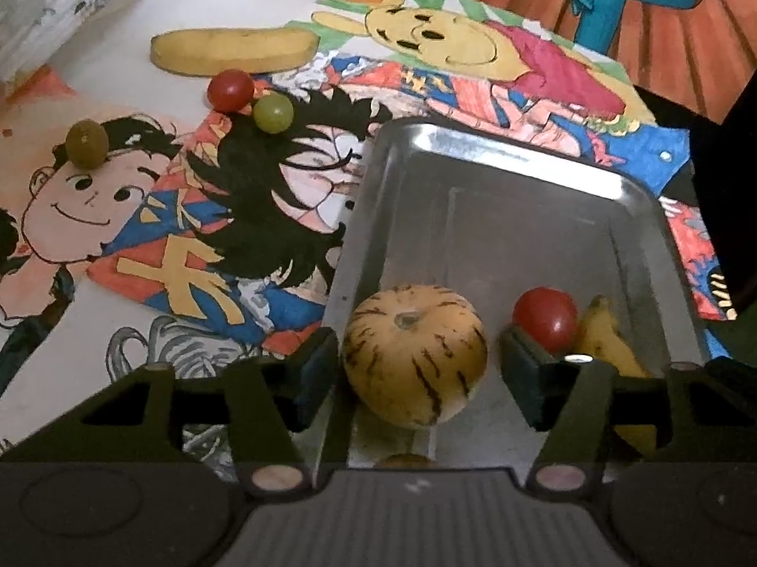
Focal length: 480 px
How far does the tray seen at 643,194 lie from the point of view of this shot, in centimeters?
32.6 cm
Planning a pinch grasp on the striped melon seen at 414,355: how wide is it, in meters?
0.051 m
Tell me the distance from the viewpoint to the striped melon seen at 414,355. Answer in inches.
6.1 in
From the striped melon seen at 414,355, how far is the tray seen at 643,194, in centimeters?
24.7 cm
